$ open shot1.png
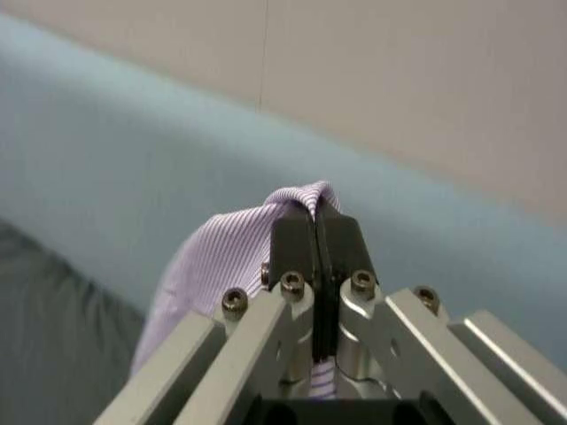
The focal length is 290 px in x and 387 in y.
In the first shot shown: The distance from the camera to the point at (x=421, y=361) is 0.068 m.
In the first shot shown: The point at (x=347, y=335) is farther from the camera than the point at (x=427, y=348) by 0.028 m.
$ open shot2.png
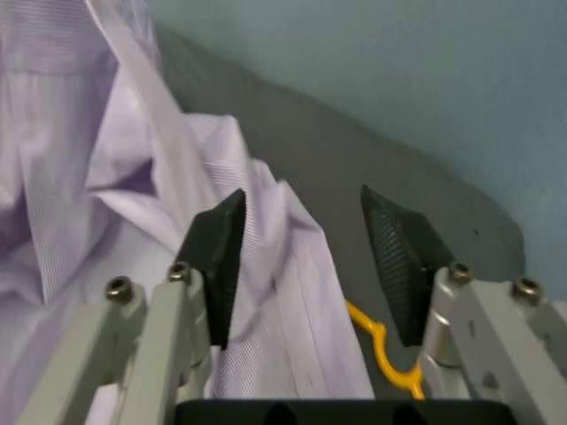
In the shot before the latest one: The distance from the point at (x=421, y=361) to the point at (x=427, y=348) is 0.003 m.
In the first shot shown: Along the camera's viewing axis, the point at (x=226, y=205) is 0.462 m out.
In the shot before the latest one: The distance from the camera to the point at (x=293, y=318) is 0.089 m.
